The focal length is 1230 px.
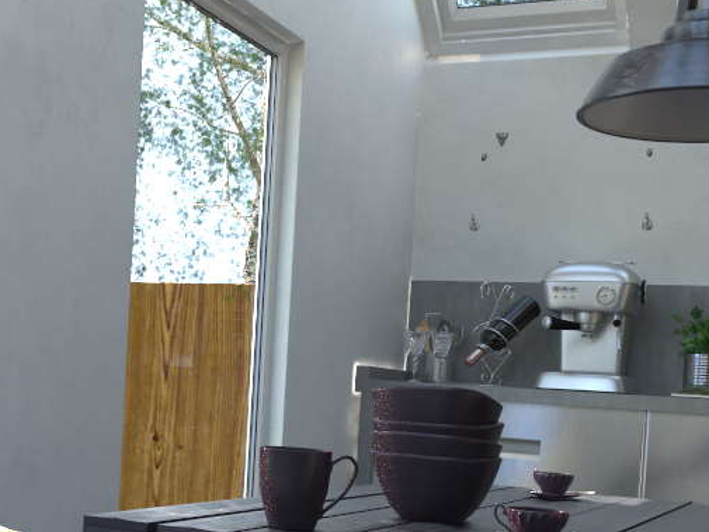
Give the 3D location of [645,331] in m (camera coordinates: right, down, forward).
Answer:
(1.09, 0.26, 4.77)

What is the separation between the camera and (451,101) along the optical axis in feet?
17.0

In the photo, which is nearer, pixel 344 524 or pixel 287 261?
pixel 344 524

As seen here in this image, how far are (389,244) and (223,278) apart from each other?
1.26 metres

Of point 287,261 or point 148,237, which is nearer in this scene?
point 148,237

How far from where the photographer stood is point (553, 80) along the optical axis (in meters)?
5.03

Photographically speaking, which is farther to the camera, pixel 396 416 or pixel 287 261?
pixel 287 261

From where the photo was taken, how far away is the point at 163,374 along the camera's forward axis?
3.43 metres

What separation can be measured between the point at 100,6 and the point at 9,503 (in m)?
1.21

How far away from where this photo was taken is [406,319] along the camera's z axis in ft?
16.7

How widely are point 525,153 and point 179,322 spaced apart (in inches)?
79.4

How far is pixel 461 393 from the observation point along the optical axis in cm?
185

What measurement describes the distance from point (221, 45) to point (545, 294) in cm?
154

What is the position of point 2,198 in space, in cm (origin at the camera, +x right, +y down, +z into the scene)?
(-76, -15, 265)

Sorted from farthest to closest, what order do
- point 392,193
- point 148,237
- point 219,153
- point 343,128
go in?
point 392,193 > point 343,128 > point 219,153 > point 148,237

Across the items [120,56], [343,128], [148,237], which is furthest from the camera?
[343,128]

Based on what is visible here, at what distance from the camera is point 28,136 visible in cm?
274

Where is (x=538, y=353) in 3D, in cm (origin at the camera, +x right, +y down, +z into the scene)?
(72, 35, 490)

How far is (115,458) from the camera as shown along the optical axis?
120 inches

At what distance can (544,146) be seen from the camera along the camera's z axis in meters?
5.01

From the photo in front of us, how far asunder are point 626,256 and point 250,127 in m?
1.68

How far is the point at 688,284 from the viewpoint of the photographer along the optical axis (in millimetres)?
4742

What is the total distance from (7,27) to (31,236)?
450mm
